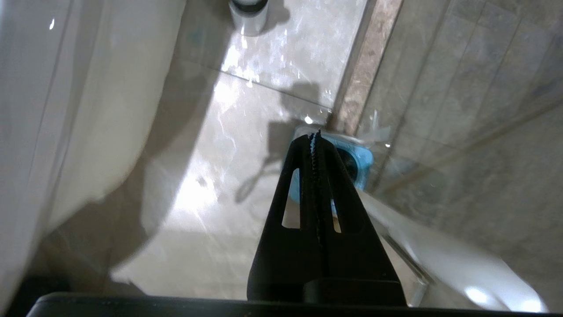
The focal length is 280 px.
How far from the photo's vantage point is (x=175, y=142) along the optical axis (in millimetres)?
528

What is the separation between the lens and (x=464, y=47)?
20.08 inches

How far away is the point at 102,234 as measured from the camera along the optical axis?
1.796ft

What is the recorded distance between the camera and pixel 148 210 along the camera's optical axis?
1.798 ft

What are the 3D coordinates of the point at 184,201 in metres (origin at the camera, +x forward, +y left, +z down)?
(0.553, 0.193, 0.080)

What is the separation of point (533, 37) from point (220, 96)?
0.589 meters

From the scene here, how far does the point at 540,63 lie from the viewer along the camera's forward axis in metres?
0.538

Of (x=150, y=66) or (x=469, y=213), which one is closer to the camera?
(x=150, y=66)

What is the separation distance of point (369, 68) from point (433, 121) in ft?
0.553

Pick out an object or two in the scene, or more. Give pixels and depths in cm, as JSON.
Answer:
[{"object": "pale cylinder", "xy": [248, 17], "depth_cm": 43.4}, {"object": "holder", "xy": [362, 161], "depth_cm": 36.9}]

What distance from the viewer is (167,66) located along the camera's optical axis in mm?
498

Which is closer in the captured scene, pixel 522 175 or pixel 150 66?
pixel 150 66

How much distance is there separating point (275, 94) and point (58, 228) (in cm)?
48.5

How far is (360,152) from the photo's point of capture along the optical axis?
368 mm

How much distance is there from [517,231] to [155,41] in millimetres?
822

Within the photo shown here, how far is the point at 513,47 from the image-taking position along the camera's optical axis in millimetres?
522

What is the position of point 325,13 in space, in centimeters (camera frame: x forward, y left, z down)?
(50.8, -7.6, -26.4)
